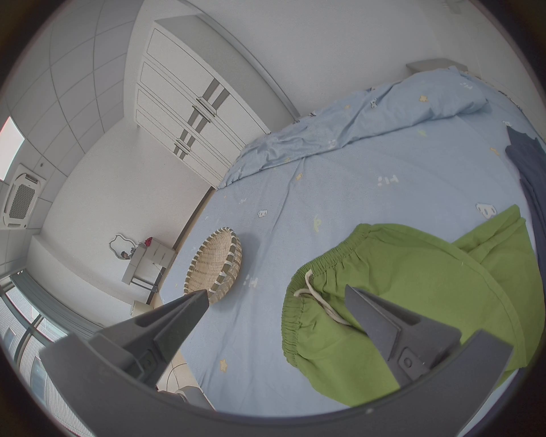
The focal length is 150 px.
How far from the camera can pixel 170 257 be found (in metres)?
2.606

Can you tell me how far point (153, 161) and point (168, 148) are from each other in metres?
0.733

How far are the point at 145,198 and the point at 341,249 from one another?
3.095m

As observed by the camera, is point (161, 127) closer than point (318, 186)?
No

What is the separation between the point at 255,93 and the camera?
3.384ft

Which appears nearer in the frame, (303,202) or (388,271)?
(388,271)

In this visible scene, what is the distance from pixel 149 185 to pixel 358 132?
3092 millimetres

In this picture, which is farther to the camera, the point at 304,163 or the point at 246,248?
the point at 304,163

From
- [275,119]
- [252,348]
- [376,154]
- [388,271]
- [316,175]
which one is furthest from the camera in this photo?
[275,119]

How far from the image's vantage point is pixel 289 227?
41.1 cm

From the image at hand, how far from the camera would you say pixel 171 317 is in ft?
0.172

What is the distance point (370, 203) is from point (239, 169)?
32.38 inches

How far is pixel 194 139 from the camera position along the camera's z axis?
1.483m

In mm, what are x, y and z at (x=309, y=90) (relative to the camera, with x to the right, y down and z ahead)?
(358, -1214, 1100)

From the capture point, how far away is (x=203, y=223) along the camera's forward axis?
0.952m

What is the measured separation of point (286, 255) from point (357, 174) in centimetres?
28.7

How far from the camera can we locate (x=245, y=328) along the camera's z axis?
0.986 ft

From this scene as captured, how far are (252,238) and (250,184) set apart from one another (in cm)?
39.6

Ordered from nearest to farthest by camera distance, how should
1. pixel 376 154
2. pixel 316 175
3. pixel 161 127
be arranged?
pixel 376 154
pixel 316 175
pixel 161 127

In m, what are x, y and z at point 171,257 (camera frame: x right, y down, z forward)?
(-2.081, 0.791, 2.620)

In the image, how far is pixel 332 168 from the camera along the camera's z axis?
1.424ft

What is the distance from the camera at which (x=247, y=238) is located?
507mm

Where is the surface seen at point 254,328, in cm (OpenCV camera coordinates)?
(-4.0, 25.0, 28.8)
